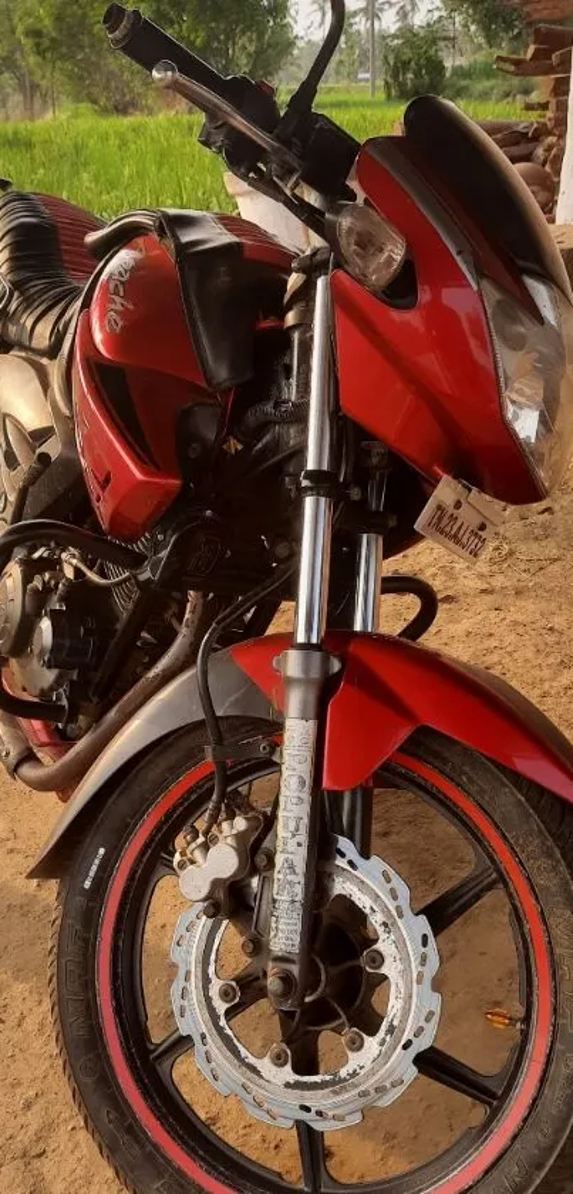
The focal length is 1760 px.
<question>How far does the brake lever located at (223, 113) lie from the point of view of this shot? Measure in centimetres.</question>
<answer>156.4 centimetres</answer>
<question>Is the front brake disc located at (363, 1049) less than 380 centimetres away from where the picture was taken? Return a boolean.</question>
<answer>true</answer>
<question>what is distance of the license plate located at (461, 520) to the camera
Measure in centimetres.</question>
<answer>162.1 centimetres</answer>
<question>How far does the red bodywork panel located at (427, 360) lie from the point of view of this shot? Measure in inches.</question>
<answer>62.6 inches</answer>
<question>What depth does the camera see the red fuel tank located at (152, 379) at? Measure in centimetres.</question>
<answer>185.5 centimetres</answer>
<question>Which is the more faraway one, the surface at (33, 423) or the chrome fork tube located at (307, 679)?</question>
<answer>the surface at (33, 423)</answer>
